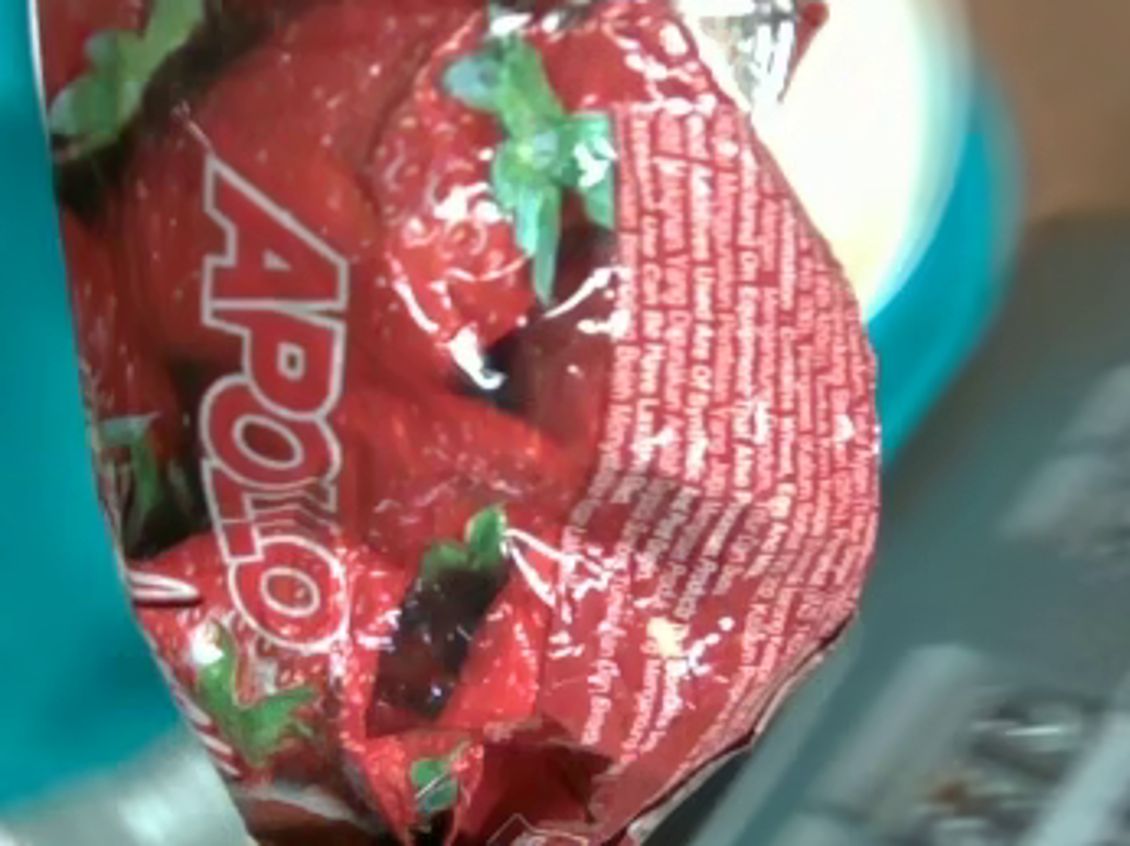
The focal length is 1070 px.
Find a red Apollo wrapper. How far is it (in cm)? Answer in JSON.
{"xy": [478, 364], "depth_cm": 9.1}
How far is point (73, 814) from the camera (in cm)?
22.3
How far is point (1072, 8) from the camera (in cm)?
32.4
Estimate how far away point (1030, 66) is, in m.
0.320
